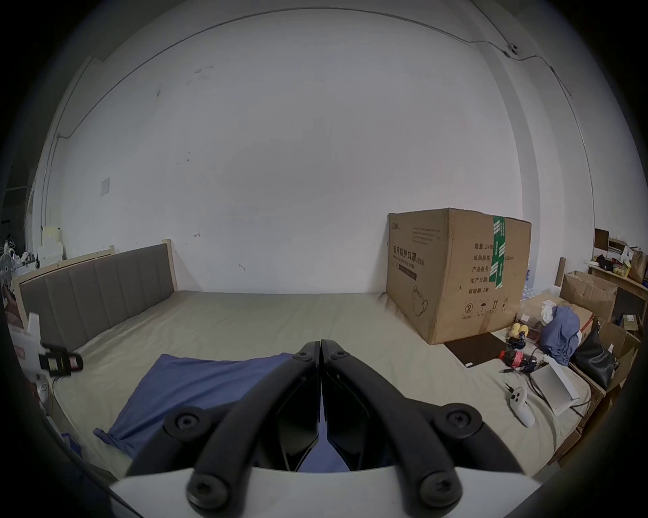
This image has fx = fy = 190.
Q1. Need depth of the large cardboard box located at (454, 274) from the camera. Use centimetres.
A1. approximately 55.8 centimetres

